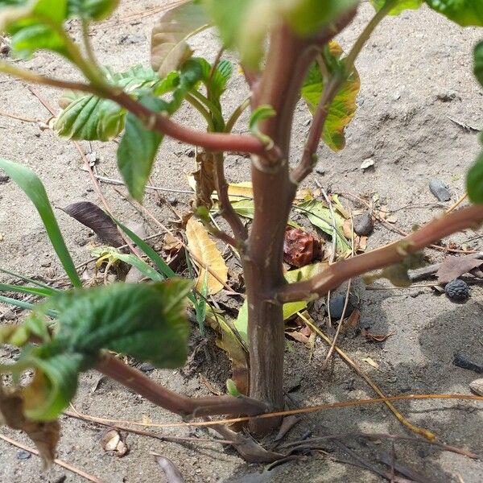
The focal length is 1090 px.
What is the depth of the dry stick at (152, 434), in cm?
54.4
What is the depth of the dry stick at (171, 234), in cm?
63.1
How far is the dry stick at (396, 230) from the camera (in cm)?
64.0
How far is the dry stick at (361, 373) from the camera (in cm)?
55.7
